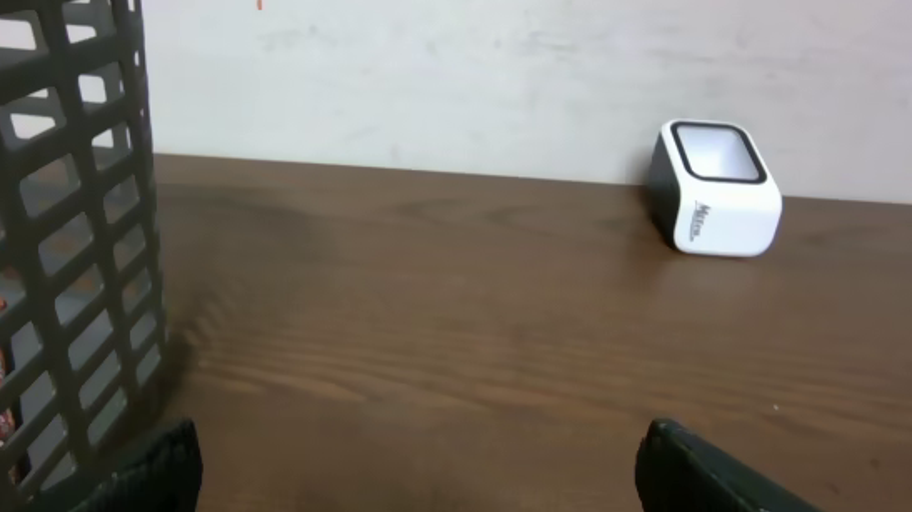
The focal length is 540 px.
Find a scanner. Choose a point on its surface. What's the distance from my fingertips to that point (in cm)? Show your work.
Where the fingertips would meet: pixel (410, 449), depth ≈ 9.5 cm
Scanner: pixel (717, 189), depth ≈ 45.6 cm
Forward = object depth − fingertip depth = 45.6 − 9.5 = 36.1 cm
Right of the fingertips ≈ 25.7 cm
Down from the fingertips ≈ -9.2 cm
Straight-line distance = √(forward² + right² + down²) = √(36.1² + 25.7² + (-9.2)²) = 45.3 cm
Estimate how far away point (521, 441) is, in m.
0.301
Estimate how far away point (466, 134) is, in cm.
59.1
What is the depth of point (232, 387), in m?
0.324
